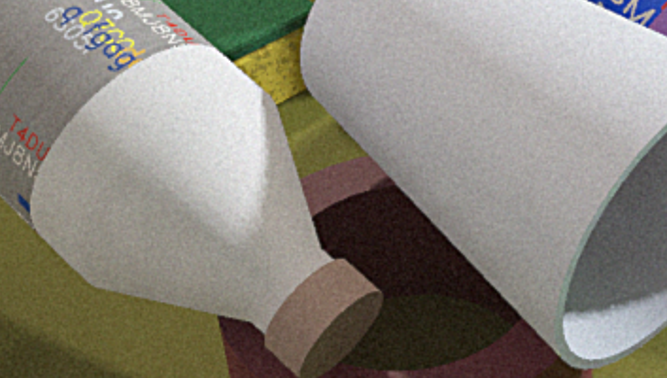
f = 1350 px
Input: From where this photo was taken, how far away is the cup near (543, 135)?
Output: 31.8 cm
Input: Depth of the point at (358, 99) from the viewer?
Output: 36.6 cm
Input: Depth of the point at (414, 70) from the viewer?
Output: 34.8 cm
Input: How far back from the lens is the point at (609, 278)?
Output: 37.6 cm
